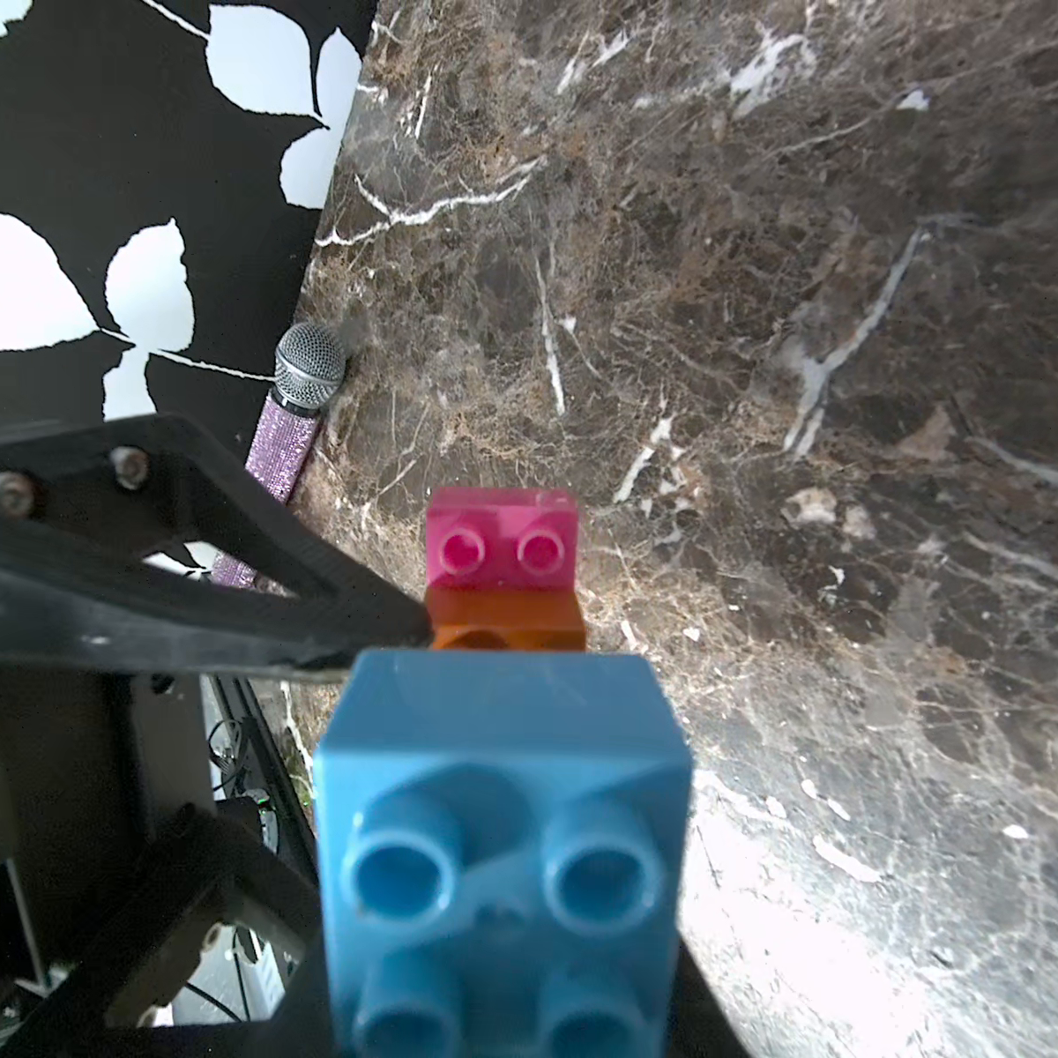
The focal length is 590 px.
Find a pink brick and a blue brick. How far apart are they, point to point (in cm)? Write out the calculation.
Pink brick: at (499, 534), depth ≈ 12.1 cm
Blue brick: at (499, 769), depth ≈ 5.0 cm
Difference across the image ≈ 1.9 cm
Depth difference = 12.1 - 5.0 = 7.1 cm
Total distance = √(difference across the image² + depth difference²) = √(1.9² + 7.1²) = 7.3 cm
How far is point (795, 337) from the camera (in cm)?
20.8
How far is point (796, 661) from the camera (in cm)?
19.7
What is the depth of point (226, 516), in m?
0.118
